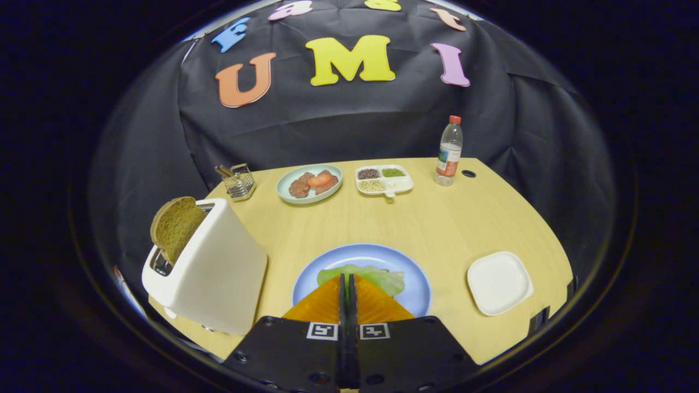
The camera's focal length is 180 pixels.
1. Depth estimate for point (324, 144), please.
It's 0.728 meters away.
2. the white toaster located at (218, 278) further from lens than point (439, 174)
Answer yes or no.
no
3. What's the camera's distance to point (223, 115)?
The camera is 0.554 meters from point (223, 115).
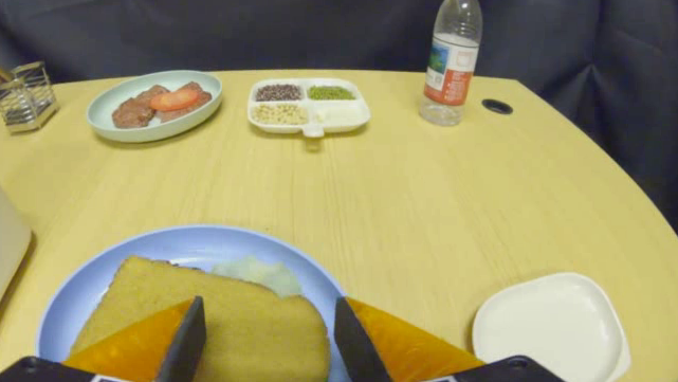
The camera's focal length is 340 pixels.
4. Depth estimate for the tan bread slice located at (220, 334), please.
It's 0.148 meters away.
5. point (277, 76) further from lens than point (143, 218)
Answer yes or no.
yes
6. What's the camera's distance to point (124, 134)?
The camera is 0.340 meters from point (124, 134).
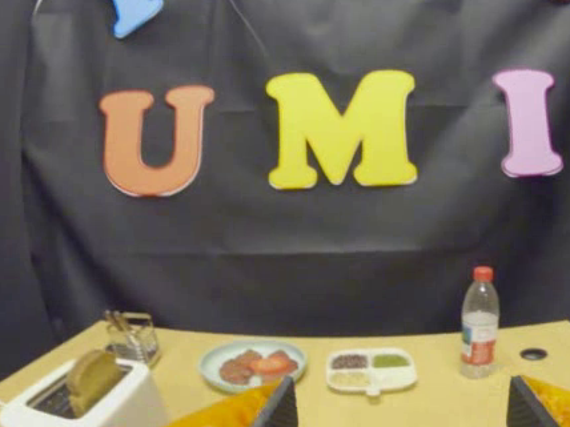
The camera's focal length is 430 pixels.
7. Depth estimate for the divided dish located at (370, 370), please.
It's 0.715 meters away.
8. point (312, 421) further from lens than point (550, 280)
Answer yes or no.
no
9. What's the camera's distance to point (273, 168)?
The camera is 1.044 meters from point (273, 168).
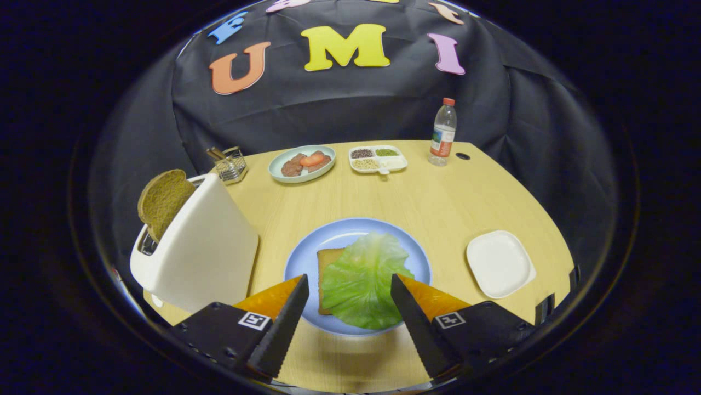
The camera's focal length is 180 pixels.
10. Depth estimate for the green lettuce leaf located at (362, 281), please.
It's 0.204 meters away.
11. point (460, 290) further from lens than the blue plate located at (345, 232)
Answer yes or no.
no
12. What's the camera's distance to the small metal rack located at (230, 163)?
The camera is 0.416 meters from the small metal rack located at (230, 163).
